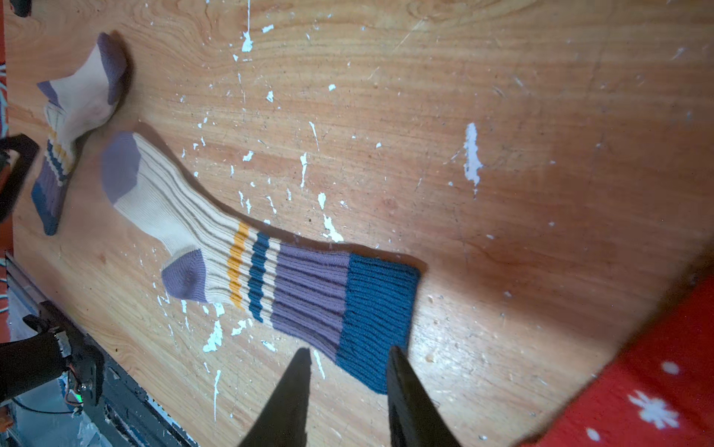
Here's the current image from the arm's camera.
1. Would it be wrong to deny that the blue cuff at (375, 306) is to the left of the matching sock at (76, 104), from the camera's perspective?
no
2. Which side of the blue cuff at (375, 306) is the matching sock at (76, 104) not on, right or left?
right
3. If this photo were converted to a disparity image with closer points shown lighter, which would be lighter, the blue cuff at (375, 306) or the matching sock at (76, 104)?
the blue cuff
